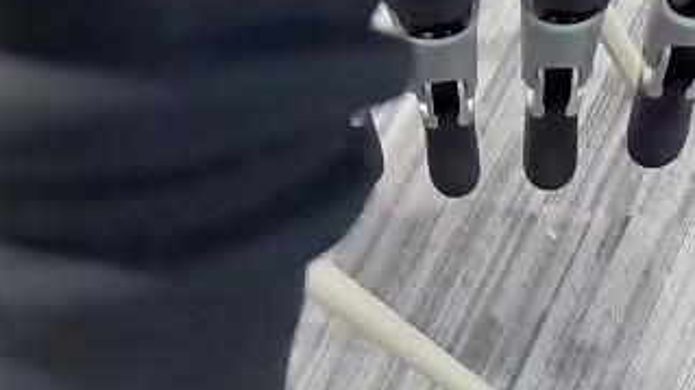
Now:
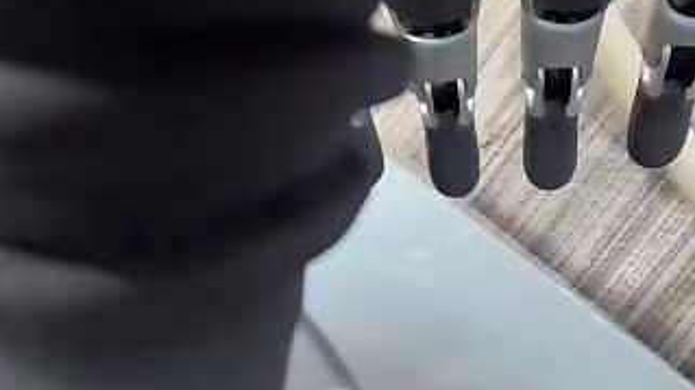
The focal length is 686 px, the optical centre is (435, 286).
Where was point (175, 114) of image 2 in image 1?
on the gripper
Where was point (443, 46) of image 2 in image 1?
on the gripper
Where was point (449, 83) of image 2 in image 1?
on the gripper
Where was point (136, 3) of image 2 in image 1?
on the gripper
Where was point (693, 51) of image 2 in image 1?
on the gripper
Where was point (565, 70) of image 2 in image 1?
on the gripper
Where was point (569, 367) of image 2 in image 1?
out of view
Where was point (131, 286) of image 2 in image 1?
on the gripper
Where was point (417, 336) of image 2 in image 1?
out of view
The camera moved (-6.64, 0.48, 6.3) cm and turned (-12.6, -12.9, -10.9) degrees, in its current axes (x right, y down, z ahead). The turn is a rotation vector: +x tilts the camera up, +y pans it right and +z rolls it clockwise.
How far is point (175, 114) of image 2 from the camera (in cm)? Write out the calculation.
Match in image 1: it moves with the camera, so can't triangulate
Estimated depth: about 5.0 cm
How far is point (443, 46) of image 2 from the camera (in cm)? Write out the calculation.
Match in image 1: it moves with the camera, so can't triangulate
Estimated depth: about 13.9 cm
